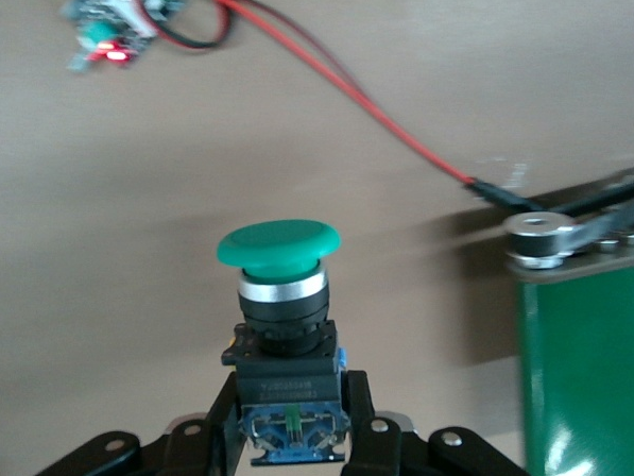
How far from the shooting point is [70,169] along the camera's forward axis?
0.23 meters

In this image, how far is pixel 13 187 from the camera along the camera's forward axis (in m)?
0.23

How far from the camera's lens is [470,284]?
270 millimetres

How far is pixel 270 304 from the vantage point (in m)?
0.12

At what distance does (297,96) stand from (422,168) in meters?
0.08

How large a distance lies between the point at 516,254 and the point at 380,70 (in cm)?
11.9

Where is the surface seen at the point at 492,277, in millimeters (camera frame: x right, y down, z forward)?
(116, 26, 269)

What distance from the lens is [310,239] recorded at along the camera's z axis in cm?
12.5

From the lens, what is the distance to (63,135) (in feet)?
0.73

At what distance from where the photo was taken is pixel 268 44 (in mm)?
214

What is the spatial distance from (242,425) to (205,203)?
0.452 ft

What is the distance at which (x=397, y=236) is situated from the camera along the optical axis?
0.26 metres

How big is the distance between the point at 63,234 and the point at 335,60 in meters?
0.18

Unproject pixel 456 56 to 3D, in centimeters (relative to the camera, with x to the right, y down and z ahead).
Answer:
(7.6, -9.8, 22.1)

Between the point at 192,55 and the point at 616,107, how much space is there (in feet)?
0.79

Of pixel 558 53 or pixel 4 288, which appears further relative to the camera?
pixel 4 288

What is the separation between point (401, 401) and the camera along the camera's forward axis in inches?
11.84

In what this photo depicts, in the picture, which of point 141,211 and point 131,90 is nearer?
point 131,90

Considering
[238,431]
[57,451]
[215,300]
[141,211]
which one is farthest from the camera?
[57,451]

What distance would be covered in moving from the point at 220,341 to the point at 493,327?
0.19 m

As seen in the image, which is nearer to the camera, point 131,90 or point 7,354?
point 131,90

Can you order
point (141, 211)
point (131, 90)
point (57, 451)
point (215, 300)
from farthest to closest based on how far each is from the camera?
point (57, 451)
point (215, 300)
point (141, 211)
point (131, 90)

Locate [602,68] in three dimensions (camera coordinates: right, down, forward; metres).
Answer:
(0.161, -0.095, 0.227)
